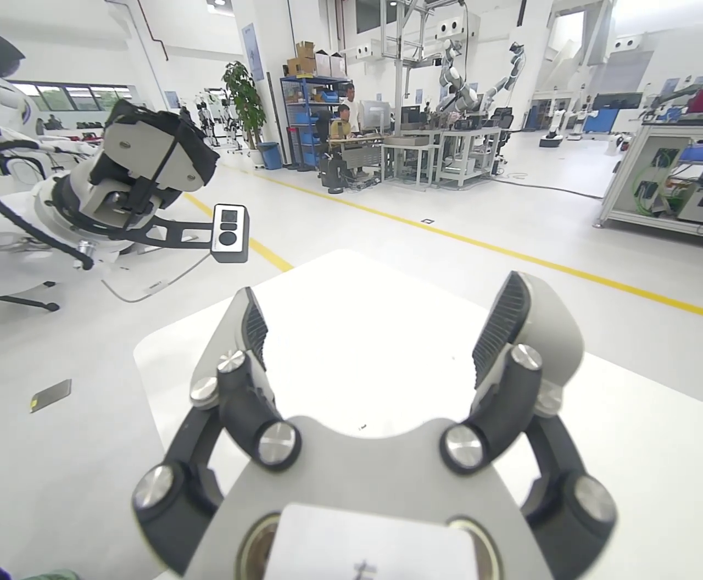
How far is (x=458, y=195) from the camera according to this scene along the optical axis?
366.3 centimetres

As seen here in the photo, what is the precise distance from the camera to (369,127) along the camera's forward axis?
4.175 m

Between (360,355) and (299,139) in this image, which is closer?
(360,355)

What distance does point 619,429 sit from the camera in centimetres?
36.3

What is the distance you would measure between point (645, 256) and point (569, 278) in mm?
894

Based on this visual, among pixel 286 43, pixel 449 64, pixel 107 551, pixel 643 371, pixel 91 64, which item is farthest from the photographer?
pixel 91 64

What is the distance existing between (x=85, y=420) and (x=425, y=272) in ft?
6.676

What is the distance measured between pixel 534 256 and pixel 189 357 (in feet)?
8.139

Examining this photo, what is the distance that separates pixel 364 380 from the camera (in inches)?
17.28

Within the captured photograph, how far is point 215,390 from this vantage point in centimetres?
7.7

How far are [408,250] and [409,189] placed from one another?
6.631 feet

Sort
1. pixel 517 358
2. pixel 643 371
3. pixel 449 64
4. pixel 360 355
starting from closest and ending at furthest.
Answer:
pixel 517 358 < pixel 360 355 < pixel 643 371 < pixel 449 64

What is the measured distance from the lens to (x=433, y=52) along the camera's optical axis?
3.978 metres

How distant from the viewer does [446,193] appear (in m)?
3.761

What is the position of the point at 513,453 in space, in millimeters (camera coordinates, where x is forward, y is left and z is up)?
(342, -198, -255)

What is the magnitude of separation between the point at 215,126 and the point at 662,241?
8.047 meters

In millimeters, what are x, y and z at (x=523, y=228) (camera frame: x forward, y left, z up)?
(2656, -1647, 464)

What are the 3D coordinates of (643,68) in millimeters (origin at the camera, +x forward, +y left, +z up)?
(4684, -5243, 3929)

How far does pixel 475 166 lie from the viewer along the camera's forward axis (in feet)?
13.522

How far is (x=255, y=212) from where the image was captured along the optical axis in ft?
10.515

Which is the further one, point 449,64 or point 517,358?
point 449,64

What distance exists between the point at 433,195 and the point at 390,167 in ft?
4.024

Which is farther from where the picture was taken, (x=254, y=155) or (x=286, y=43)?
(x=254, y=155)
